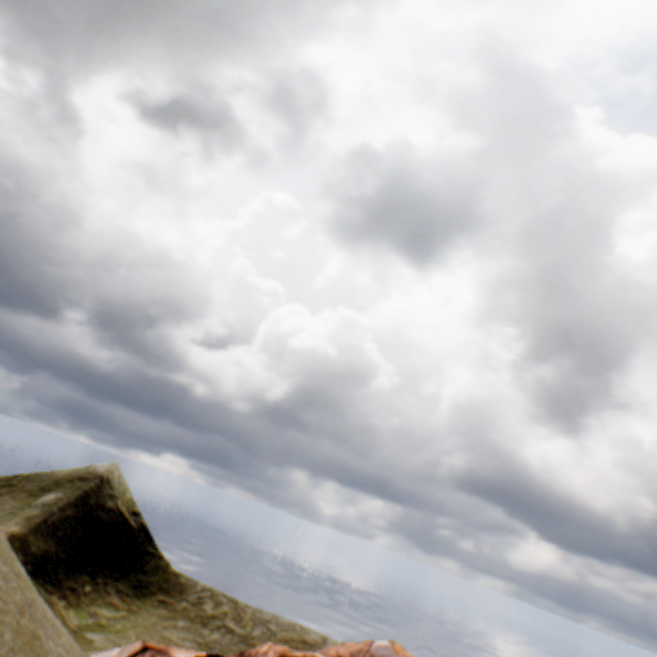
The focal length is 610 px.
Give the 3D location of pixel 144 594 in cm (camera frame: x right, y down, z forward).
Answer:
(-789, 1074, 2637)

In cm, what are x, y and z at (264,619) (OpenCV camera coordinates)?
(-296, 1171, 2712)

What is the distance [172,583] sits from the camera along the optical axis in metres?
27.7

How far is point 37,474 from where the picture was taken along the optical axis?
98.3 feet

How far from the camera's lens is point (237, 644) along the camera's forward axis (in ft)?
82.2

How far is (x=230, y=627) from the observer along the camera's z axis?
26116mm

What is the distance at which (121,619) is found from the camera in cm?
2453

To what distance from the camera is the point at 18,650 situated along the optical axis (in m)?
8.45

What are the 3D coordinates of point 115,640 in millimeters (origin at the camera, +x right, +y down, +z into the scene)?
(-7975, 11081, 23281)

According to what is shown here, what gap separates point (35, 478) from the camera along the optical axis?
29623 millimetres

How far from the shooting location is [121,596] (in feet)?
83.9

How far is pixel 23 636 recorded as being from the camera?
8.83 m
